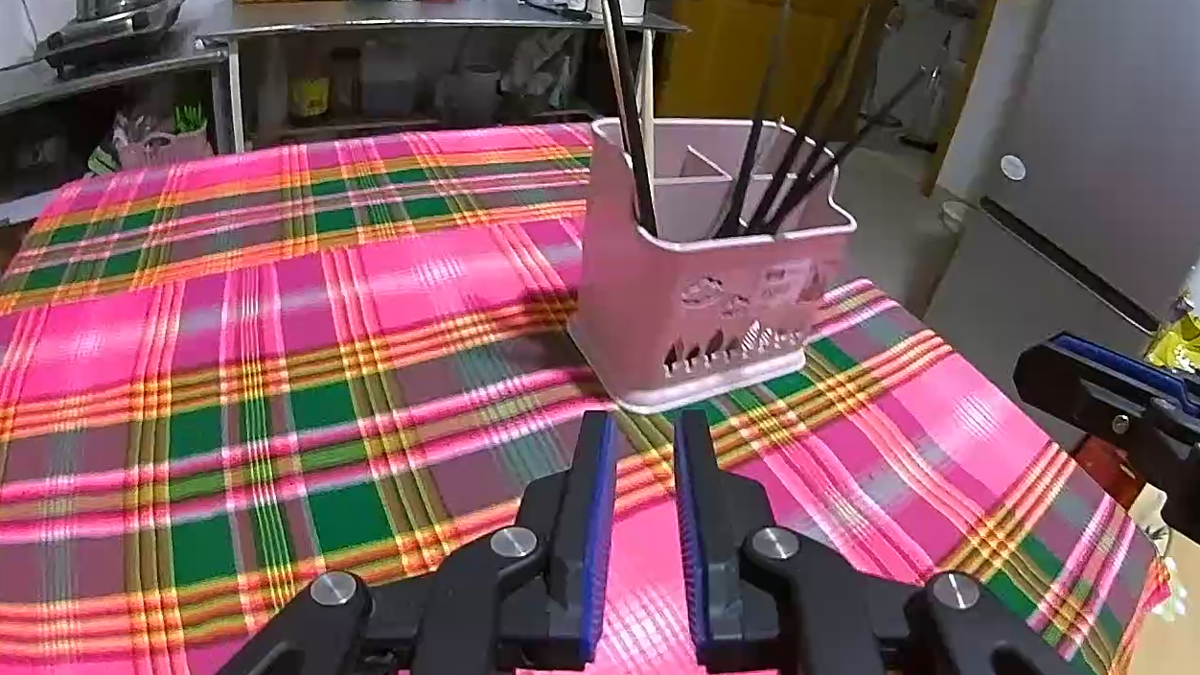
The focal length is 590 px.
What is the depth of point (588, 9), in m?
1.373
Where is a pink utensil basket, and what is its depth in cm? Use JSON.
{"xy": [681, 316], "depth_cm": 31.4}
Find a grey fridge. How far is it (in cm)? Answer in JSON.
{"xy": [1128, 100], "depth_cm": 78.5}
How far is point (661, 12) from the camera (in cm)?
152.7
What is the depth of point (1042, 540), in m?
0.291
